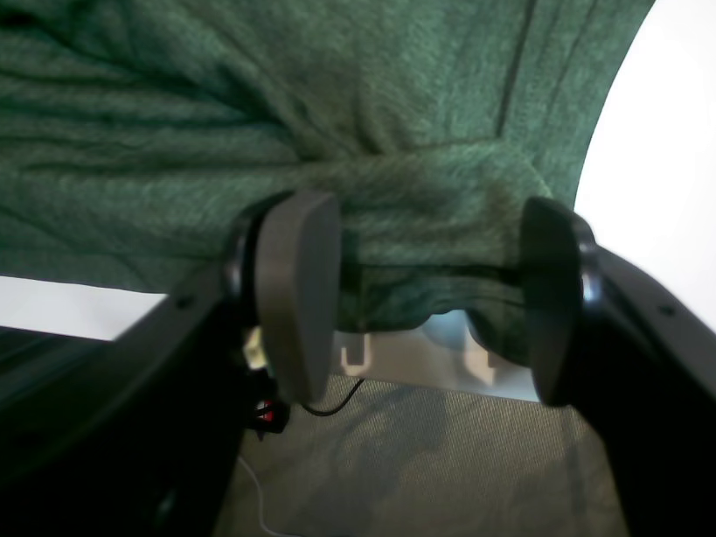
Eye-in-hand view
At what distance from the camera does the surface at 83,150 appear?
6.7 in
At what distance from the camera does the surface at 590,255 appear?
3.1 in
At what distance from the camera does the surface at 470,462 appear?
38.0 in
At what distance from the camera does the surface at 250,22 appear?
6.0 in
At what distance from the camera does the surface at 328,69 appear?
6.0 in
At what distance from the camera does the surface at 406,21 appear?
5.8 in
